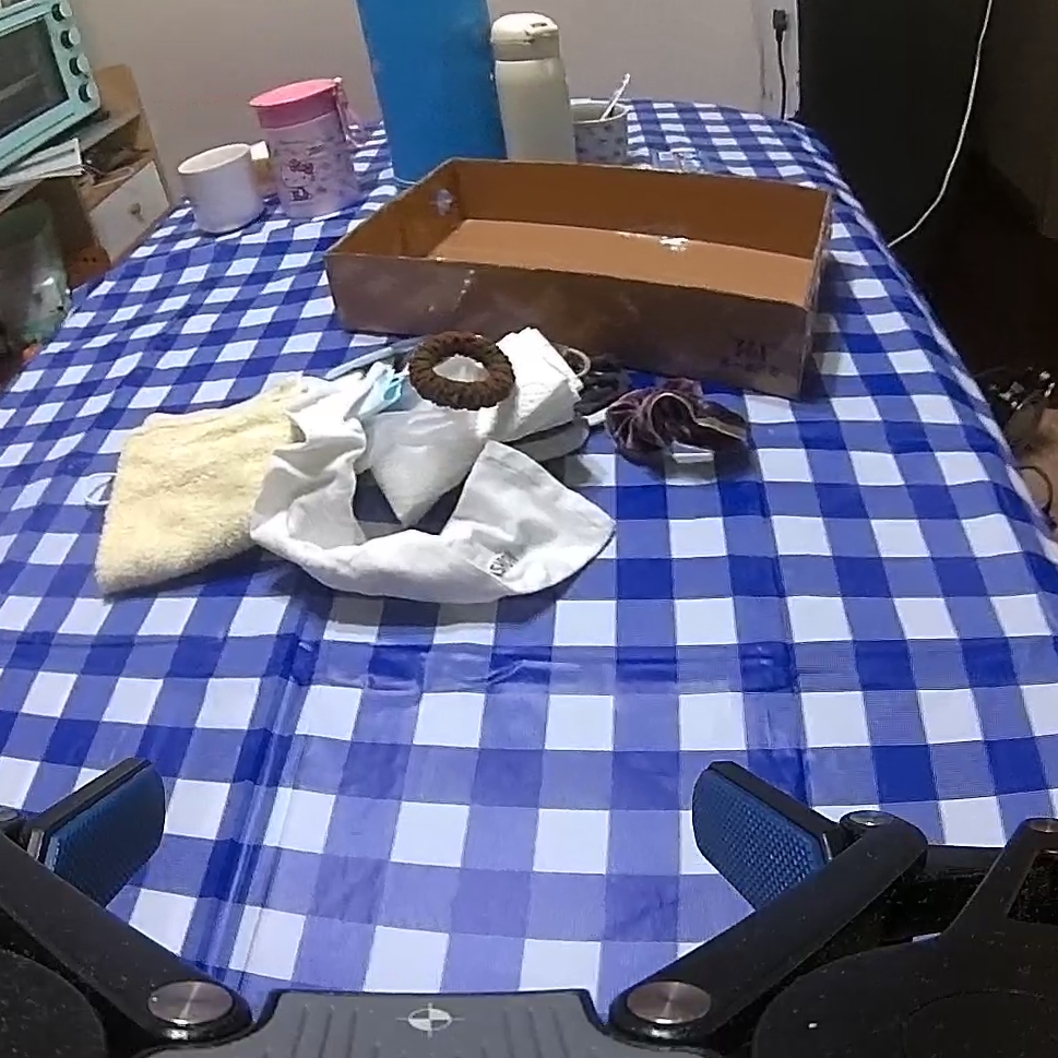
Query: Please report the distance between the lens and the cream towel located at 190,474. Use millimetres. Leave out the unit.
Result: 448
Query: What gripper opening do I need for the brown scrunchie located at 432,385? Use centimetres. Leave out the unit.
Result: 5.2
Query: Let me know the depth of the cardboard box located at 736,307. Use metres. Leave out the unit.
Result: 0.432
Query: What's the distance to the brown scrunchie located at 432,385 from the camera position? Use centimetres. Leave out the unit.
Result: 38.8
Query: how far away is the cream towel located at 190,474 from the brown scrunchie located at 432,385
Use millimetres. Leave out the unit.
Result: 154
